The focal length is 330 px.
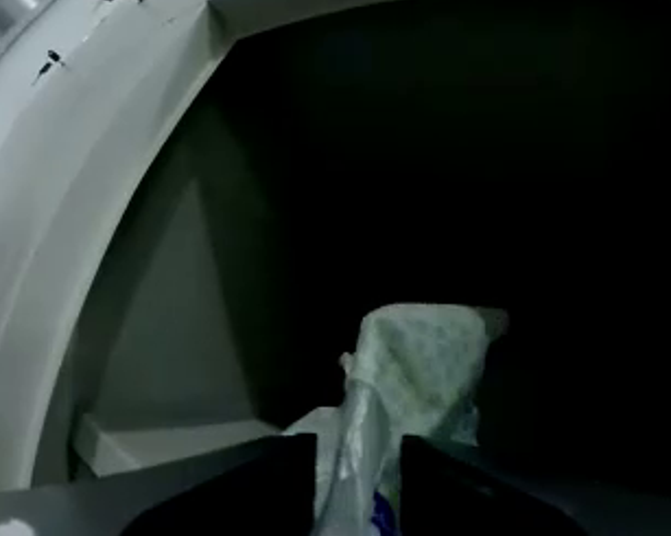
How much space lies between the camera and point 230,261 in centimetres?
20.6

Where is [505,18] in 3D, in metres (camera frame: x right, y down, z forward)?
(0.068, -0.103, 0.107)

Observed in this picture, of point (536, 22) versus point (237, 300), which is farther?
point (237, 300)

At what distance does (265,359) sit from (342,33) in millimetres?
217

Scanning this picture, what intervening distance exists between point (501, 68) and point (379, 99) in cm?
7.0

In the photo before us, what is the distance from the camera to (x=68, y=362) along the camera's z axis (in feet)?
0.396

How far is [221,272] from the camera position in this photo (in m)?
0.201

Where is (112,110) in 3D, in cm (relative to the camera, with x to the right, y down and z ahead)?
(-10.1, -7.1, 12.8)

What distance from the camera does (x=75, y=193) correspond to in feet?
0.379

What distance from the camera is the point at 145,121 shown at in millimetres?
132

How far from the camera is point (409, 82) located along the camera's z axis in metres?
0.158

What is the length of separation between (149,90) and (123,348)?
0.122 meters

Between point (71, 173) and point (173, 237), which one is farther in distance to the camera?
point (173, 237)

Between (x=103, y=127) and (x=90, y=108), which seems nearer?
(x=103, y=127)

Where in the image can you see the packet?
(420, 355)

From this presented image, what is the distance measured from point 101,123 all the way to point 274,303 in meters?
0.161

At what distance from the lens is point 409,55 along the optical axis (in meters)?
0.143

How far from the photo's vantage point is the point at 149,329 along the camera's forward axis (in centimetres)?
15.9
